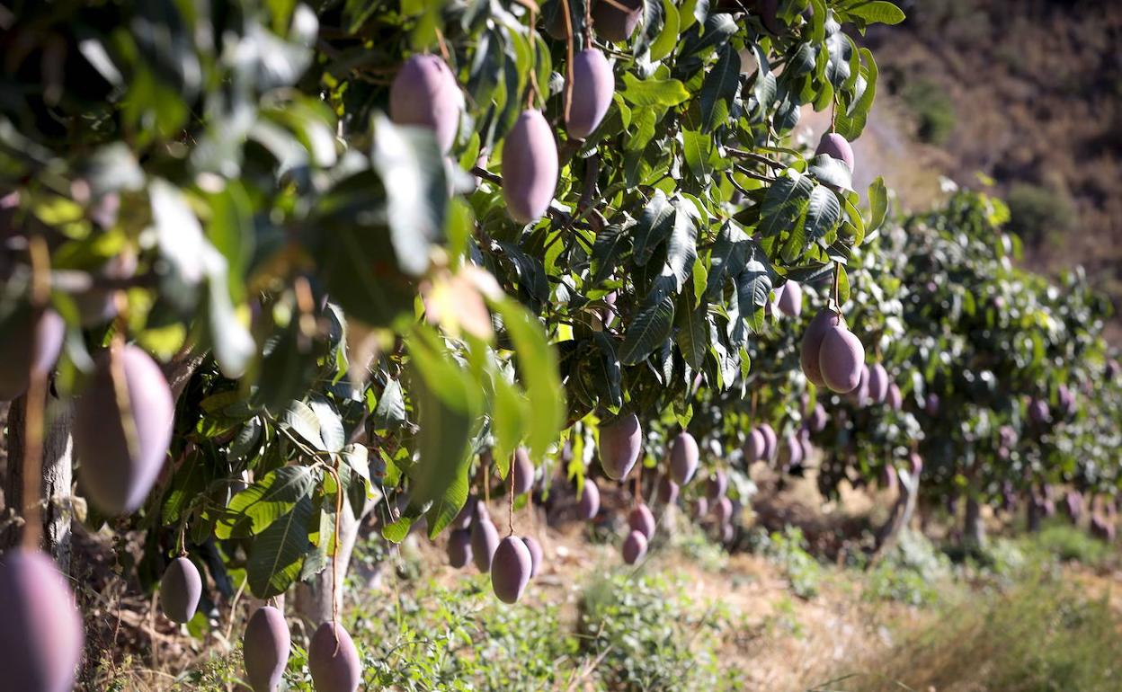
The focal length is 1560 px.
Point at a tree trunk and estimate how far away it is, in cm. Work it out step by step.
Position in the image: (321, 582)
Edges: (306, 625), (368, 501)
Size in pixels = √((368 − 306)² + (625 − 501)²) = 139 px
Actual size ≈ 24.2 cm
Distance from the camera = focal length × actual size ÷ size in pixels = 1560 × 24.2 ÷ 139 = 271.6 cm
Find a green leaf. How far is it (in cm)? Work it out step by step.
Position in the image: (280, 552)
Edges: (256, 597), (308, 497)
Size in pixels = √((308 − 256)² + (597 − 497)²) = 113 px
Actual size ≈ 12.7 cm
Distance from the camera = focal length × actual size ÷ size in pixels = 1560 × 12.7 ÷ 113 = 175.3 cm
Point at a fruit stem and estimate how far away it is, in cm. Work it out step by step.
Position in the image: (36, 398)
Edges: (31, 548), (40, 236)
Size in pixels = √((40 − 31)² + (548 − 236)²) = 312 px
Actual size ≈ 23.9 cm
Distance from the camera = focal length × actual size ÷ size in pixels = 1560 × 23.9 ÷ 312 = 119.5 cm
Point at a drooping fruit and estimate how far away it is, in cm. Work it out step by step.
Position in the image: (108, 426)
Edges: (112, 514), (132, 345)
Size in pixels = √((132 − 112)² + (514 − 345)²) = 170 px
Actual size ≈ 13.6 cm
Distance from the camera = focal length × actual size ÷ size in pixels = 1560 × 13.6 ÷ 170 = 124.8 cm
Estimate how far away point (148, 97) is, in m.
1.200
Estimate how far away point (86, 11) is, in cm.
130.9
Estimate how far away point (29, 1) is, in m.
1.332
